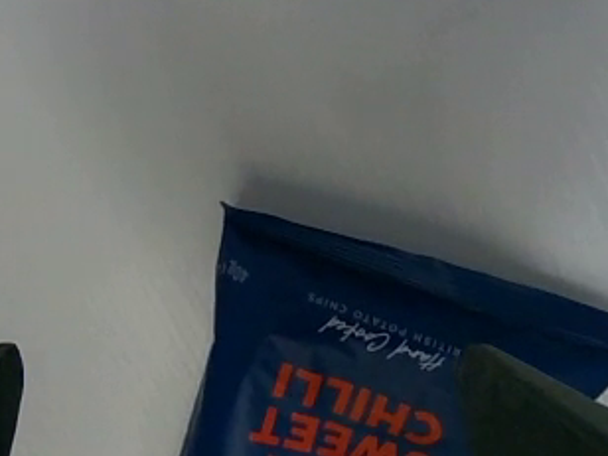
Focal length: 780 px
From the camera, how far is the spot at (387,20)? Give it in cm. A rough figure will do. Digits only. 25
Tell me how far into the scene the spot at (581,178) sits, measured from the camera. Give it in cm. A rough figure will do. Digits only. 25
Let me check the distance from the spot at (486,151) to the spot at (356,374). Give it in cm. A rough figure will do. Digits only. 8
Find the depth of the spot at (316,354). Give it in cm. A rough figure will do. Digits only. 24
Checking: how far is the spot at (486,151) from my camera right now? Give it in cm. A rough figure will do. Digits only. 25
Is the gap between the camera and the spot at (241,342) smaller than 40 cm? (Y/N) Y
